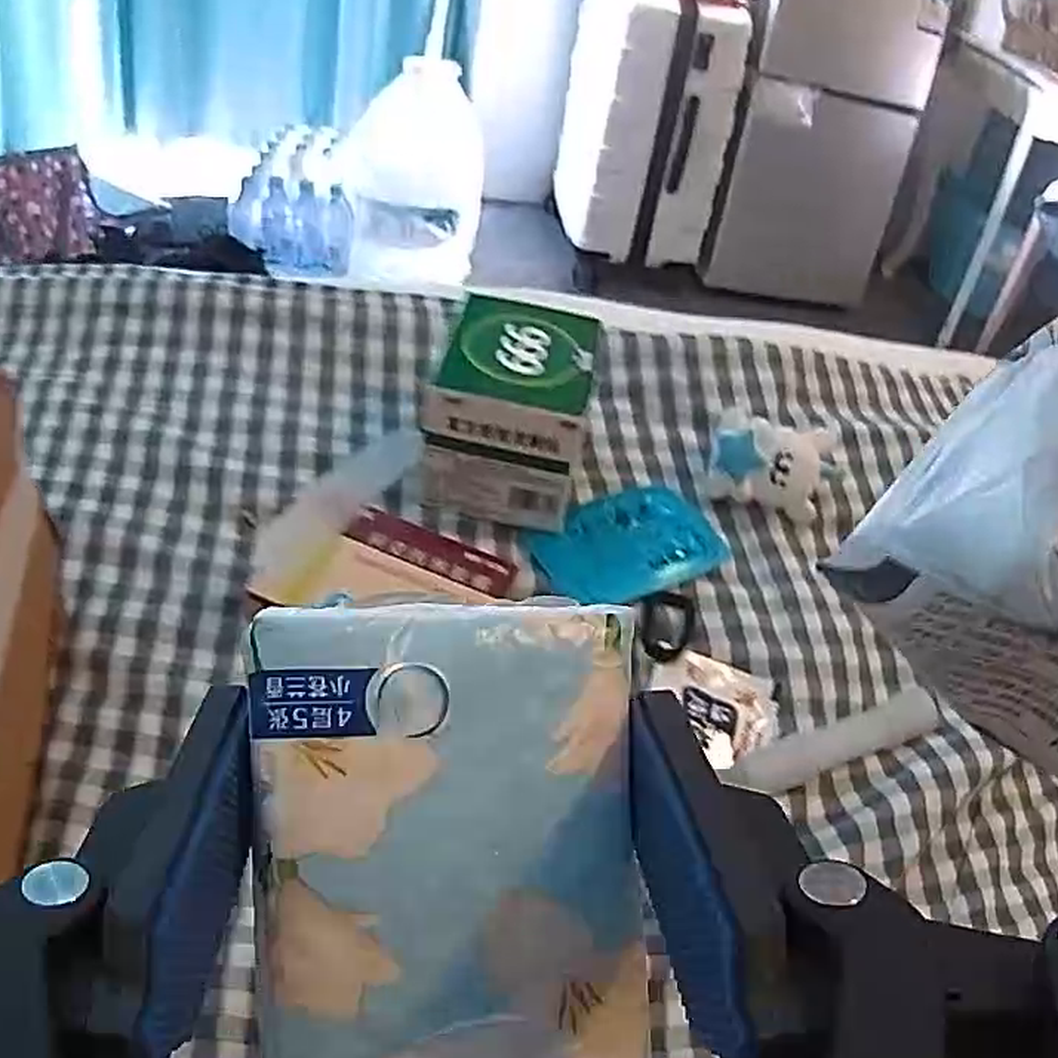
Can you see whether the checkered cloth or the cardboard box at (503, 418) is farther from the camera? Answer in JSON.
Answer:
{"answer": "checkered cloth"}
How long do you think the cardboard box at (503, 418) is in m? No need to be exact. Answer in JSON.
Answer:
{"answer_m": 0.11}
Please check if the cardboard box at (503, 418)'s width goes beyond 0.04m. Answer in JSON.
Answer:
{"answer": true}
